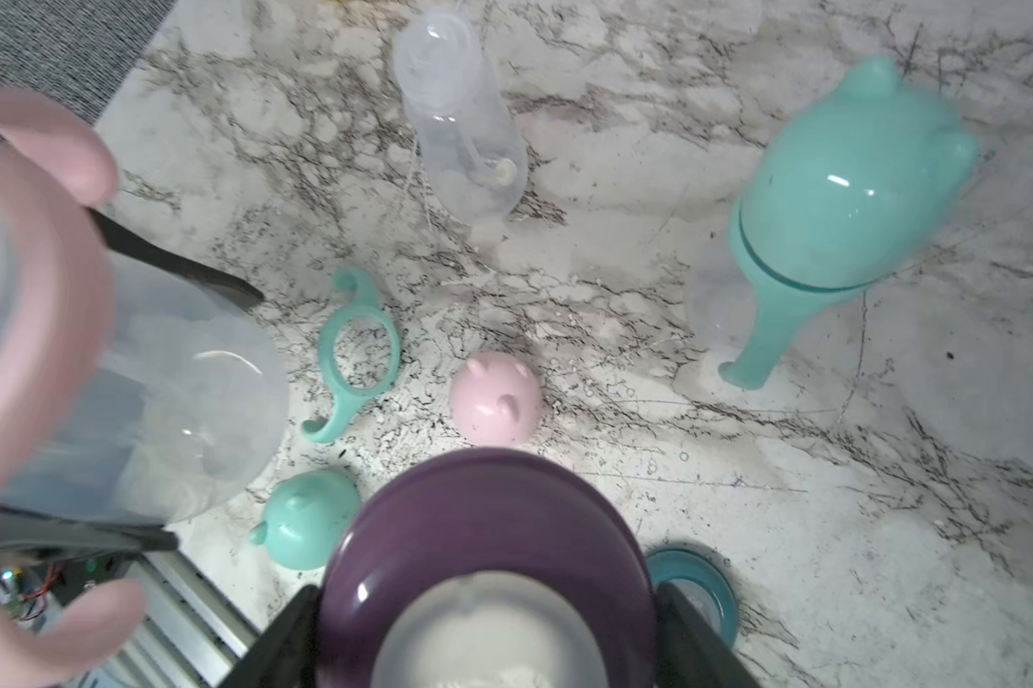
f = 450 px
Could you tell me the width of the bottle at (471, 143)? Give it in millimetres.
It measures about 59 millimetres.

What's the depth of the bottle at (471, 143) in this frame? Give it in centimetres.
29.3 centimetres, roughly.

